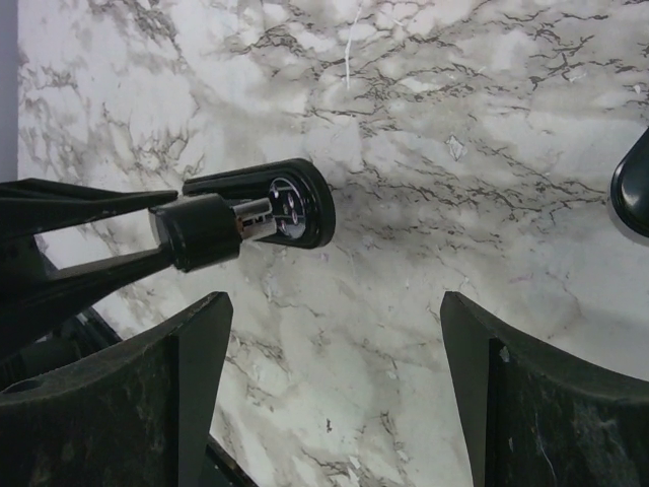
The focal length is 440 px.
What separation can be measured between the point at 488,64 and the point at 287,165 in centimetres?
9.8

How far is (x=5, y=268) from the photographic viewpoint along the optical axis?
0.595ft

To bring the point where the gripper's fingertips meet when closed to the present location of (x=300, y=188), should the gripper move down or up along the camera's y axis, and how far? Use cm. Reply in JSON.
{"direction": "up", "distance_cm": 4.3}

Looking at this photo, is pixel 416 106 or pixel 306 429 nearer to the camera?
pixel 416 106

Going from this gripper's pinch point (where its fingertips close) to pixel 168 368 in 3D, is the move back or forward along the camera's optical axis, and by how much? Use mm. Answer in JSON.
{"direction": "back", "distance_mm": 49}

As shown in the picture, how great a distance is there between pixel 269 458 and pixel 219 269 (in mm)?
141

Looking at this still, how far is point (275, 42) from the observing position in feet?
0.885

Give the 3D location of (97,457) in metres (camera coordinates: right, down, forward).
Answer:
(-0.037, 0.035, 0.074)

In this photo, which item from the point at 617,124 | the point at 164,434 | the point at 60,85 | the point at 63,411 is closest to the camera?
the point at 63,411

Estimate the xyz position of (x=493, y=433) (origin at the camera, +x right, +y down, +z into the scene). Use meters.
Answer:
(0.037, 0.042, 0.093)

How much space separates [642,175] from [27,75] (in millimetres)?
658

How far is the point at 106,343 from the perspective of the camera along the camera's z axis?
1.575 ft

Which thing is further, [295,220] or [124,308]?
[124,308]

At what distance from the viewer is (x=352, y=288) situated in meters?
0.250

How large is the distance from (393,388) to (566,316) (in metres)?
0.101

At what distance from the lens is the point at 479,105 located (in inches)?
7.49

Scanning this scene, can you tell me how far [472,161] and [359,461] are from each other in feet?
0.606

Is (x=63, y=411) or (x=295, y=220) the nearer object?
(x=63, y=411)

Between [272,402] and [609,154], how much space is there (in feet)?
0.830

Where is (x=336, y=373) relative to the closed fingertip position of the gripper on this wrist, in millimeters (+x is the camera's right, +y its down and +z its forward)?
(3, 59, 116)

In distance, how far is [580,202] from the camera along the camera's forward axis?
0.167 meters

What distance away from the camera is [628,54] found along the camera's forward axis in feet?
0.498

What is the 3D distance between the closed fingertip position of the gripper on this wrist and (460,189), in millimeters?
90

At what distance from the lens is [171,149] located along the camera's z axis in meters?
0.360

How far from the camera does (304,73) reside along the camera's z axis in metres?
0.257

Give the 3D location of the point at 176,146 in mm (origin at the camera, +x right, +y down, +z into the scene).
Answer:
(-115, -76, 353)

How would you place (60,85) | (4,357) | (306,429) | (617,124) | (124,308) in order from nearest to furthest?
(617,124) → (4,357) → (306,429) → (124,308) → (60,85)
